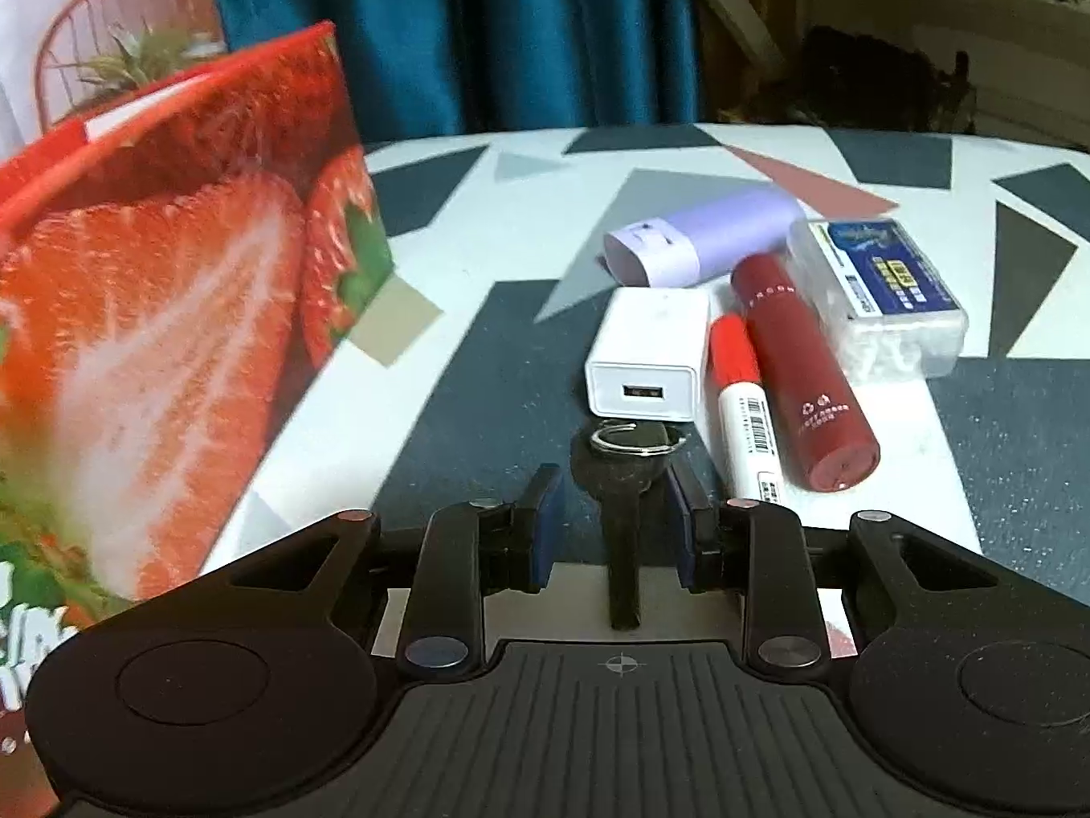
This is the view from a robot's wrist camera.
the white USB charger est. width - 3.7 centimeters.
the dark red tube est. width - 2.5 centimeters.
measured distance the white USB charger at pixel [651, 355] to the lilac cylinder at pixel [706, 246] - 8.1 centimeters.
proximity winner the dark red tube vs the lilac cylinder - The dark red tube.
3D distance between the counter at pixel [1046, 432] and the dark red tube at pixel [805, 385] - 9.9 centimeters.
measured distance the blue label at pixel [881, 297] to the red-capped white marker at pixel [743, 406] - 6.8 centimeters.
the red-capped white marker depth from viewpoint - 18.0 centimeters.
